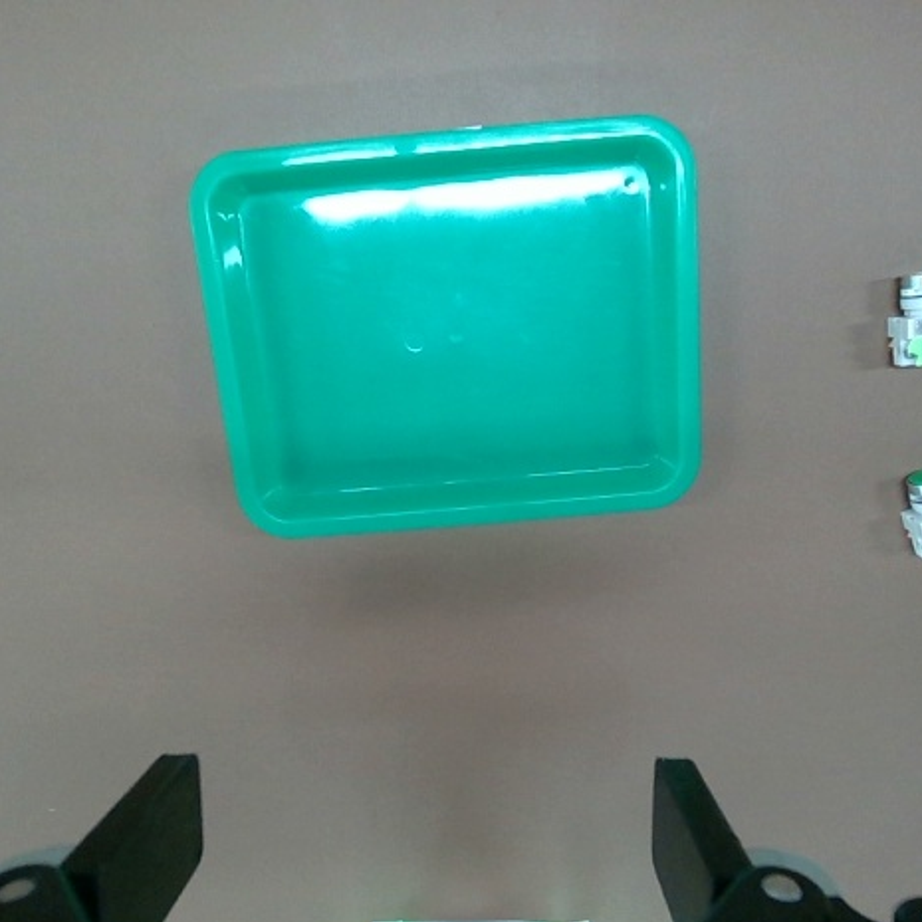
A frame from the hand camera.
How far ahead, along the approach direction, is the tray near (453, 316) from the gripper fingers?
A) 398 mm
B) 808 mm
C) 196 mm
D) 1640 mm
A
